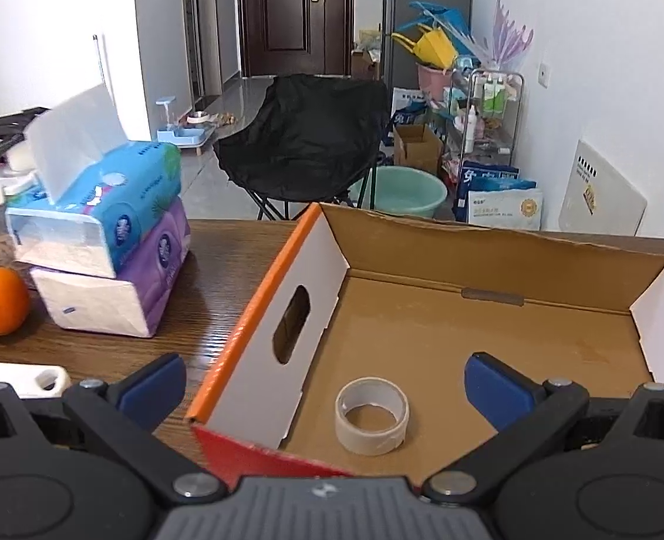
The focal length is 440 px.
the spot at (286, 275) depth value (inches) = 12
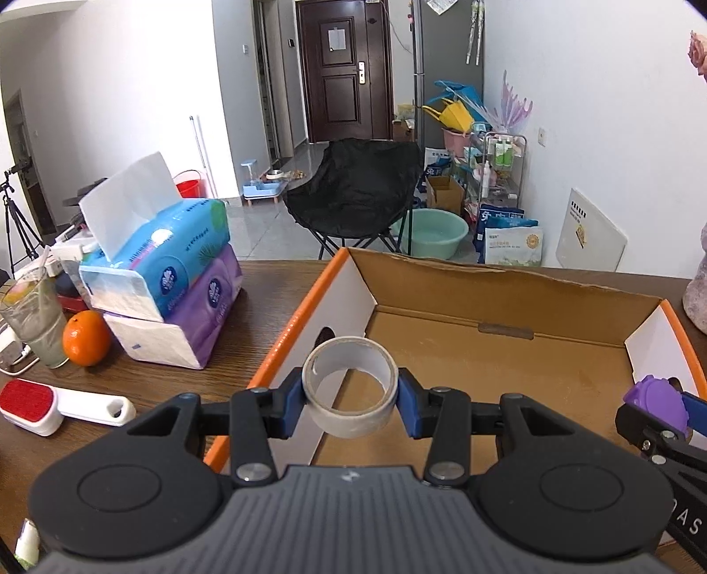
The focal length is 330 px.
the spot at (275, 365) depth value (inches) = 8
